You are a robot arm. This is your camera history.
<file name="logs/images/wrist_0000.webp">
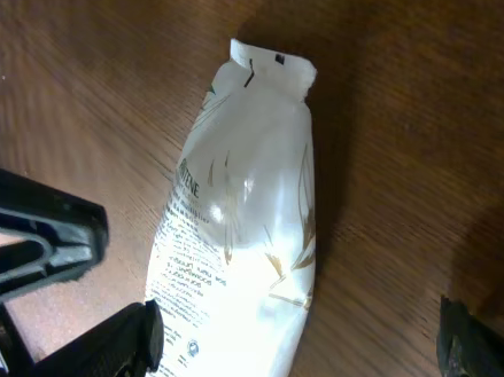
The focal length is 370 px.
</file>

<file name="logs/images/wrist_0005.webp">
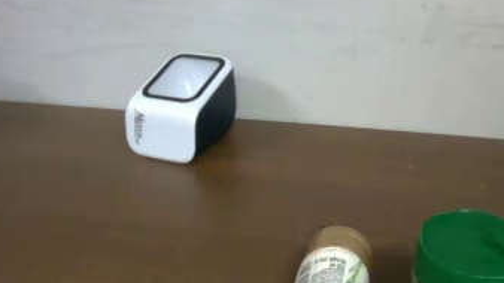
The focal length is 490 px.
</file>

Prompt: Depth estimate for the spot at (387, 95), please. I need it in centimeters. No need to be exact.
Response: 60

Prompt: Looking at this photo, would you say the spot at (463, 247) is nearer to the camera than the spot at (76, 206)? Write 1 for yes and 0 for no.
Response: 1

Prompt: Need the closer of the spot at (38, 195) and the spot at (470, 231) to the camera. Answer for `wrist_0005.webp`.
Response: spot at (470, 231)

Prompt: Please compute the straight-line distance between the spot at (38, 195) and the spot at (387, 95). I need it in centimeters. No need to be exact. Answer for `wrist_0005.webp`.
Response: 40

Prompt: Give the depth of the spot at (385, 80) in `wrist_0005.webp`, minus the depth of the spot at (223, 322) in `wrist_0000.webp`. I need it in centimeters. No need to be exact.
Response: 48

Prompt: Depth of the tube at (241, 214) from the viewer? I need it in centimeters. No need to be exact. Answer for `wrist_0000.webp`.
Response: 10

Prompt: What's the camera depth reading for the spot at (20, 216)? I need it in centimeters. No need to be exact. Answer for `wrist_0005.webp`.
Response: 47

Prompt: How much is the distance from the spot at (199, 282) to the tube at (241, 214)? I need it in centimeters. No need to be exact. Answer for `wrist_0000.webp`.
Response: 3

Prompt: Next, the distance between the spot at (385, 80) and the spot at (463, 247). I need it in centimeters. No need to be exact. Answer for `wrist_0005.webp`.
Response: 37

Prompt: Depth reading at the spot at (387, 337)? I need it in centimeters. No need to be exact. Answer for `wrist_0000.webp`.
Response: 11

